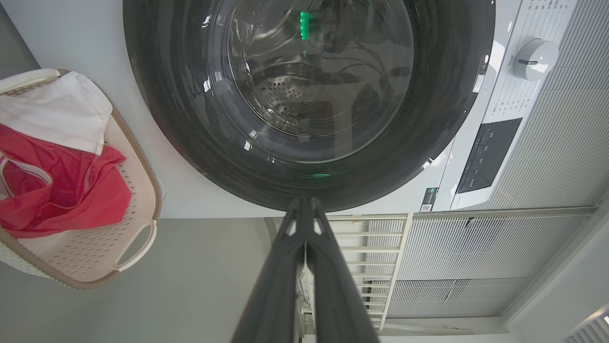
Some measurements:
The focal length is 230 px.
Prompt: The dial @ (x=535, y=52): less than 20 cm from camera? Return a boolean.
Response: false

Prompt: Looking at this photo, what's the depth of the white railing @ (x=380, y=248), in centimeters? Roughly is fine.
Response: 210 cm

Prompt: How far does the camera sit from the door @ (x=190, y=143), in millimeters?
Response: 401 mm

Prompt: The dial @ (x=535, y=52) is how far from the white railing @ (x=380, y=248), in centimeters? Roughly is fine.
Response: 197 cm

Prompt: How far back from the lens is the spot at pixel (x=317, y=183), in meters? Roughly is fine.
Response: 0.45 m

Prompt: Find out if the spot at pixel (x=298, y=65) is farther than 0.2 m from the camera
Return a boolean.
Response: true

